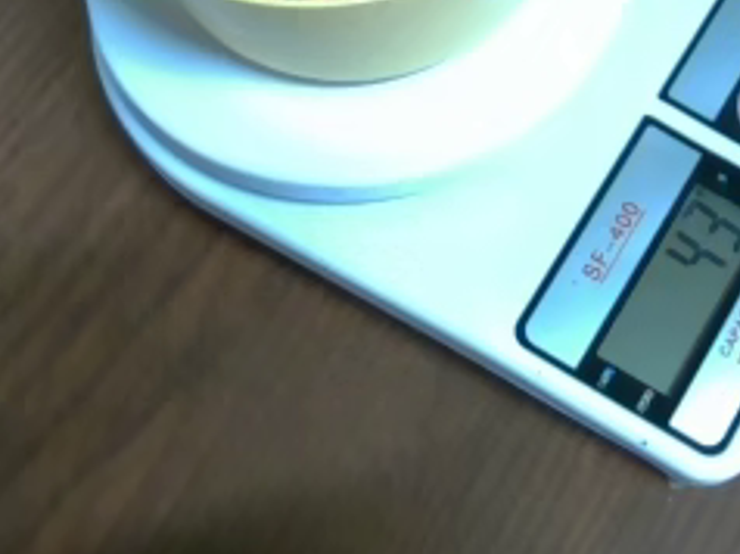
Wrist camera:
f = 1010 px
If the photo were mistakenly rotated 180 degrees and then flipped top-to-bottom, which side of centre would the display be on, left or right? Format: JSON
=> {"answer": "left"}
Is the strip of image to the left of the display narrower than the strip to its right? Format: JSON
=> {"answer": "no"}
